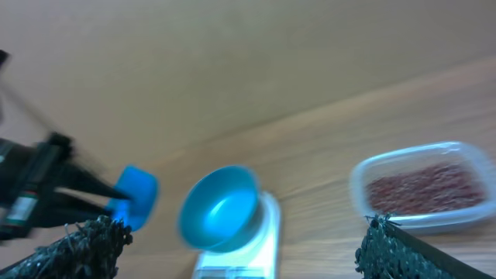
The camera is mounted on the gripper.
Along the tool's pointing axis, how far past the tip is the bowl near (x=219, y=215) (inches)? Around 13.0 in
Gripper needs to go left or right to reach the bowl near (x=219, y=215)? Left
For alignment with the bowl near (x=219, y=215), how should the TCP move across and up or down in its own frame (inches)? 2.2 in to the left, then 11.3 in down
